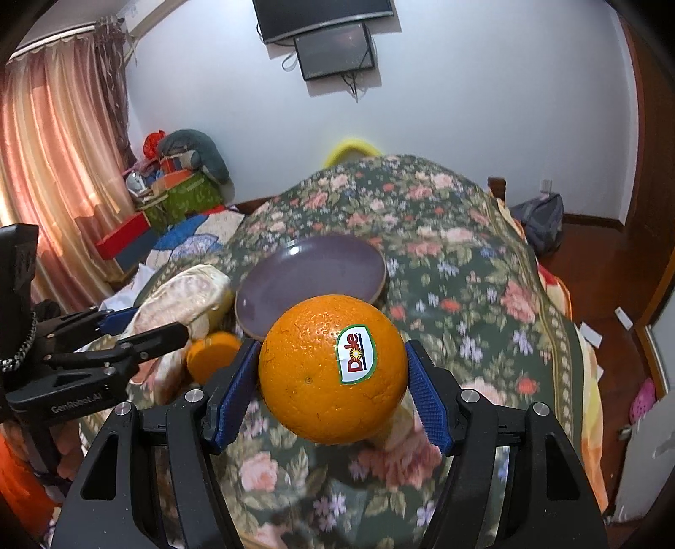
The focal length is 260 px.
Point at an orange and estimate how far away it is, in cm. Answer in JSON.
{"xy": [333, 362], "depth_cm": 9.1}
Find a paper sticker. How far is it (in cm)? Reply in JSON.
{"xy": [355, 349], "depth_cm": 9.3}
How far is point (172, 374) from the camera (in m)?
0.22
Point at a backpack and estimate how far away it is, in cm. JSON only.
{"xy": [540, 216], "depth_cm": 98.6}
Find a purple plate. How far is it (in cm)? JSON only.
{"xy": [329, 264], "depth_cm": 35.7}
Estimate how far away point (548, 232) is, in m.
0.95
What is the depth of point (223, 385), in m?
0.08
